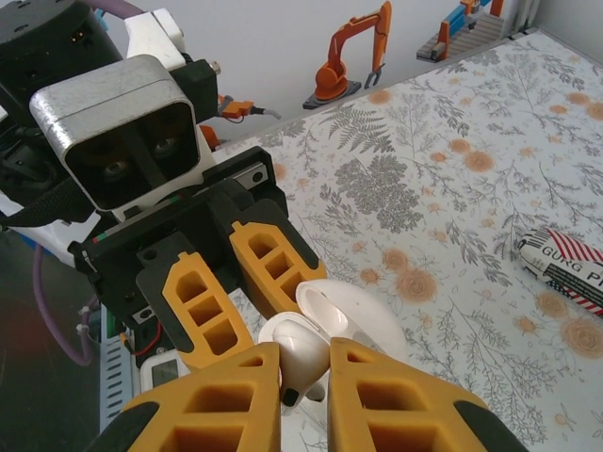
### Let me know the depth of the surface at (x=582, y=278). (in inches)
14.9 in

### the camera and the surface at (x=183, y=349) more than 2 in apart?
Yes

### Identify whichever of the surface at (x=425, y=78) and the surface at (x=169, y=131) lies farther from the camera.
The surface at (x=425, y=78)

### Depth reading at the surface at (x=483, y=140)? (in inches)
21.8 in

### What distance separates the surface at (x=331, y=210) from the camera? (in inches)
21.0 in

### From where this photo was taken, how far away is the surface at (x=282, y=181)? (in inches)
23.0 in

